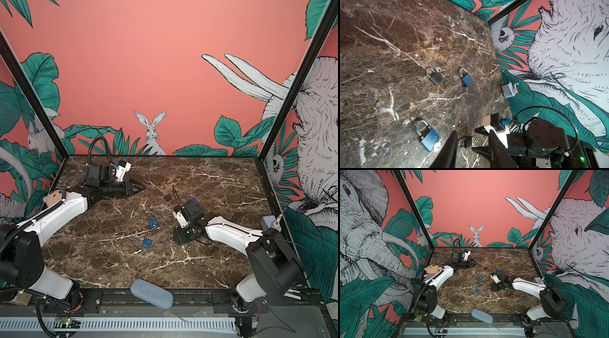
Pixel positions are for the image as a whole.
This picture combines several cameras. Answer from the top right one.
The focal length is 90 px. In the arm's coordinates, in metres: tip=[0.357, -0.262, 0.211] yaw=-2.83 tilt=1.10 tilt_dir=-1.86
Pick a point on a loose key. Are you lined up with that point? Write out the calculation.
Loose key: at (435, 68)
Spot straight below the gripper: (407, 127)
Gap right in the image ≈ 0.044 m
Gap up in the image ≈ 0.153 m
Image right, in the arm's axes = (cos(yaw), sin(yaw)) = (cos(-2.83), sin(-2.83)) = (-0.952, -0.307)
Image up, in the arm's axes = (-sin(yaw), cos(yaw)) = (0.307, -0.952)
Move = gap right · image right + gap up · image up = 0.044 · (-0.952, -0.307) + 0.153 · (0.307, -0.952) = (0.005, -0.159) m
Target = tip + move = (0.357, -0.262) + (0.005, -0.159) = (0.362, -0.421) m
Distance to move = √(0.005² + (-0.159)²) = 0.159 m
Lined up (within 0.02 m)? 0.159 ≥ 0.02, so no
